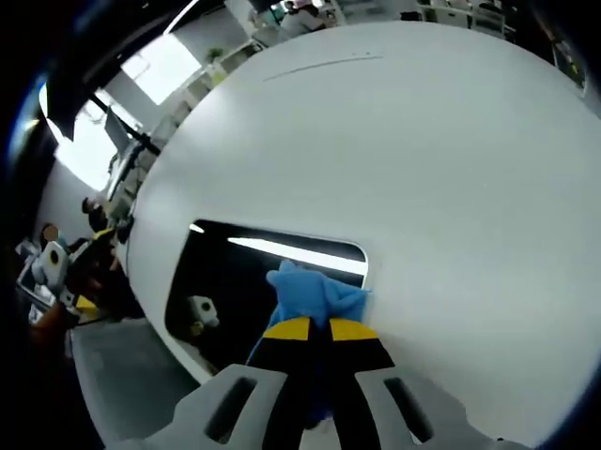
Need to know the nearer one: the cloth seen at (315, 292) or the spot at (267, 77).
The cloth seen at (315, 292)
Guess how far the spot at (252, 187) is from the lens.
Approx. 0.219 metres
Need depth of the spot at (429, 341) from the camera.
Approx. 0.098 metres
Work out how far the spot at (408, 382) is from the camera's viewpoint.
Approx. 0.046 metres
Camera-wise, the spot at (346, 143) or the spot at (205, 89), which is closer?
The spot at (346, 143)
Report the point-to-point distance between the spot at (205, 89) and the cloth seen at (315, 292).
Approx. 5.224 metres
